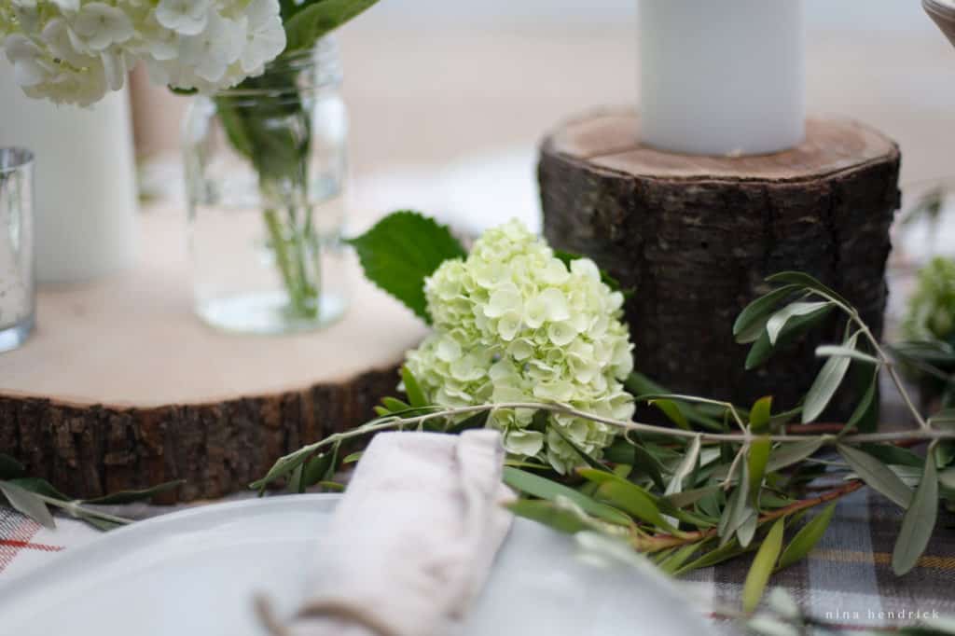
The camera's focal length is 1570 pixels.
What's the depth of the white flower petal cluster seen at [527, 345] in this frame (centimetres)?
73.3 cm.
How far does the glass mason jar seen at [269, 198] lie from the point of view of this shot (centimetres)?
87.9 cm.
Any idea how far the olive leaf seen at [560, 491] is from the green hydrangea leaf seen at [406, 255] (centimetres)?
19.0 cm.
When you look at this photo, can you tell me which of the two, the spot at [207, 321] or the olive leaf seen at [560, 491], is positioned farther away from the camera that took it?
The spot at [207, 321].
Which of the spot at [206, 302] or the spot at [225, 9] is the shorter distance from the camera?
The spot at [225, 9].
